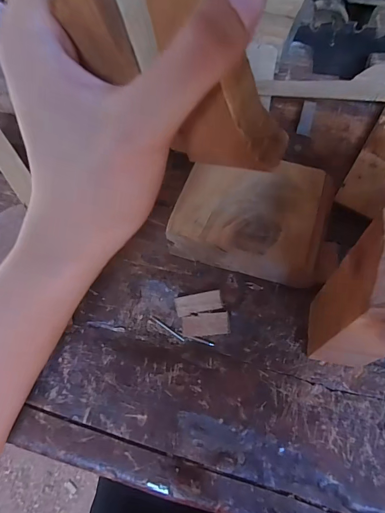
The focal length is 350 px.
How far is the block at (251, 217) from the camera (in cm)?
25.9
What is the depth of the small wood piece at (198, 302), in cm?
24.5
